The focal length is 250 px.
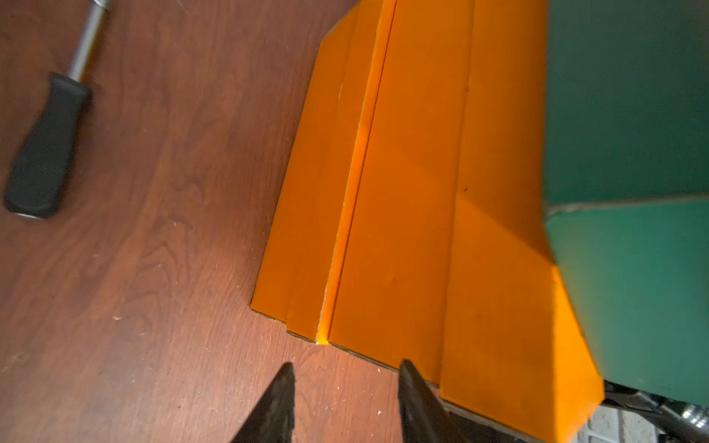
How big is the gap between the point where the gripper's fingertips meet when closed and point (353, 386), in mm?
277

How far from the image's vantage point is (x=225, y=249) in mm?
231

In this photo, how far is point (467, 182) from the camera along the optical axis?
121mm

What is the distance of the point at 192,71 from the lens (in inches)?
8.70

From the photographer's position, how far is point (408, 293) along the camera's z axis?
12.8 cm

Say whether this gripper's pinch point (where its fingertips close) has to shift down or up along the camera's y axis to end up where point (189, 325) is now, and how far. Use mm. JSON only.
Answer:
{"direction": "down", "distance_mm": 27}

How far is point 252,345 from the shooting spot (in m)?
0.243

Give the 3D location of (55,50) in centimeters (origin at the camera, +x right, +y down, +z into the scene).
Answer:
(-19.6, -11.1, 16.6)

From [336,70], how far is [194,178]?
0.173 metres

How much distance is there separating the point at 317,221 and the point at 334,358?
0.193 metres

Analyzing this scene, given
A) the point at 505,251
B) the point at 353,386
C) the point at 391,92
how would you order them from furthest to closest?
the point at 353,386 > the point at 391,92 > the point at 505,251

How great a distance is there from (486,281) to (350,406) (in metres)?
0.301

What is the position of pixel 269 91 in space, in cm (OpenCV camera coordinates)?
(-8.8, -13.7, 27.0)

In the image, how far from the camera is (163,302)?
198 millimetres

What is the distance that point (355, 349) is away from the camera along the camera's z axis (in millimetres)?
144

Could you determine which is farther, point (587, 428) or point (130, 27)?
point (587, 428)

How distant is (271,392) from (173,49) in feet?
0.871

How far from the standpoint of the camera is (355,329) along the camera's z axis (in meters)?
0.147

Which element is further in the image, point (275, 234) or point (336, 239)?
point (275, 234)

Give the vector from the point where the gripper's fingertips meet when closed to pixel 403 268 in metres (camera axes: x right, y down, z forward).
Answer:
(0.029, -0.029, 0.040)

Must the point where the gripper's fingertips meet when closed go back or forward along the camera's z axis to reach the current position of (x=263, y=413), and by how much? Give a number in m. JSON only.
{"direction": "back", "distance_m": 0.027}

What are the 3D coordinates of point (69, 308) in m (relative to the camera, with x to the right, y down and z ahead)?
(-0.185, 0.050, 0.164)

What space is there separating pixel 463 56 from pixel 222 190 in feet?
0.705

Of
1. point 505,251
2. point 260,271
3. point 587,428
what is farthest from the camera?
point 587,428

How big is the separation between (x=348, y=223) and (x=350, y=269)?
32mm

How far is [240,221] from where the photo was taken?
0.794 feet
